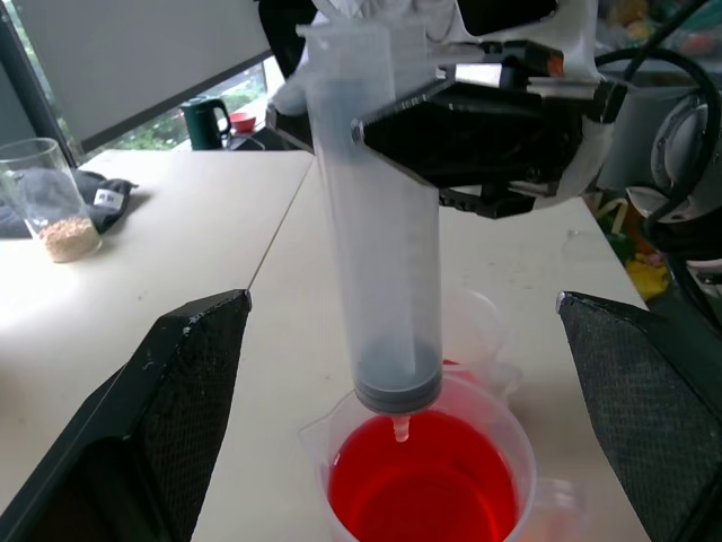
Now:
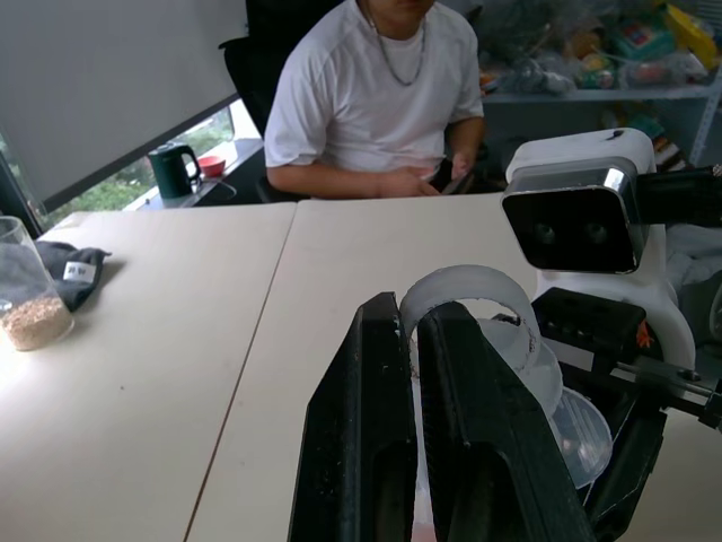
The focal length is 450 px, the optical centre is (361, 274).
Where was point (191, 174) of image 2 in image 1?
[222, 128]
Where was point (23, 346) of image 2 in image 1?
[56, 258]
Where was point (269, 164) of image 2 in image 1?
hidden
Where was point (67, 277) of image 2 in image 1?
[97, 202]
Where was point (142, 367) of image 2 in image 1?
[159, 282]
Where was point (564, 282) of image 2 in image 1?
hidden
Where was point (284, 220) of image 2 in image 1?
[301, 168]
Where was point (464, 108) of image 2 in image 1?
hidden
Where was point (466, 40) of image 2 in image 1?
out of view
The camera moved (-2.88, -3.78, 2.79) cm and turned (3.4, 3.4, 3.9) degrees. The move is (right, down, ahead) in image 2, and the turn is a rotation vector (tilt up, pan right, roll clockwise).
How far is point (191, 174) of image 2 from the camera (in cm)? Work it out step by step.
Same point in image 1: (222, 128)
Lens distortion: small
Corrected for the turn = (222, 128) rotated by (-3.4, -3.4, -3.9) degrees = (186, 165)
Disparity in y = 165 - 174 = -9 px, too small to triangulate
Depth by eye: about 153.0 cm
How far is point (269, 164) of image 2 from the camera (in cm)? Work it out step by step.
Same point in image 1: hidden, so can't triangulate
Depth by eye: about 99.0 cm
